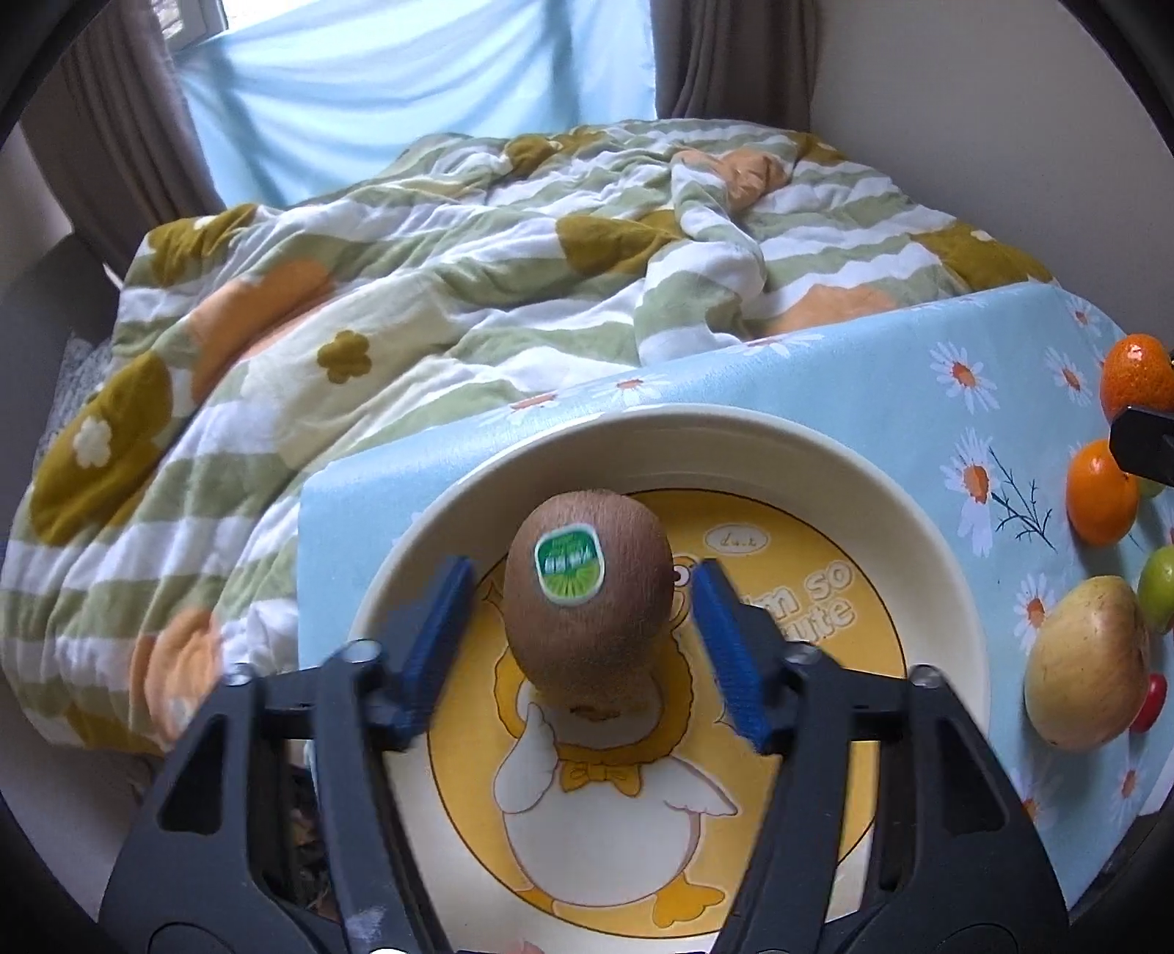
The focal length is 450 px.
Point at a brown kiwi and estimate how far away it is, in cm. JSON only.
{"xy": [588, 654], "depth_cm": 9.1}
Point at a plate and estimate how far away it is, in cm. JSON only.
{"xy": [564, 833], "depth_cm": 10.1}
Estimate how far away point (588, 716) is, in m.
0.123
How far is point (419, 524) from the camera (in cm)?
13.2
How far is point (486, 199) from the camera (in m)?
0.742
